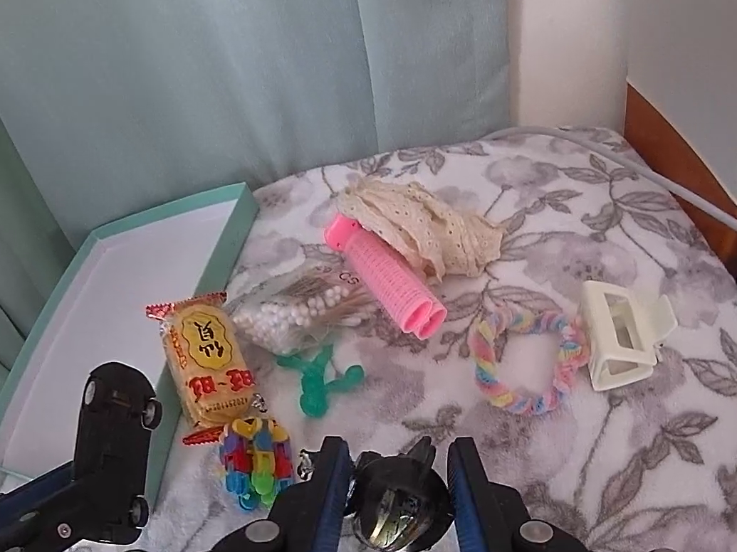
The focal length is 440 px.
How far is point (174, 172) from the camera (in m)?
0.376
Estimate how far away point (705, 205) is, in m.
0.224
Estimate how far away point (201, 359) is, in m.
0.234
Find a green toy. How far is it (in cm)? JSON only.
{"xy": [315, 390], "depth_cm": 24.1}
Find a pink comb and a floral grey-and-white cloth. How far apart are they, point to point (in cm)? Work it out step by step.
Pink comb: at (375, 261), depth ≈ 23.8 cm
Floral grey-and-white cloth: at (699, 460), depth ≈ 17.1 cm
Gap across the image ≈ 19.0 cm
Depth gap = 23.8 - 17.1 = 6.7 cm
Straight-line distance = √(gap across the image² + depth gap²) = √(19.0² + 6.7²) = 20.1 cm
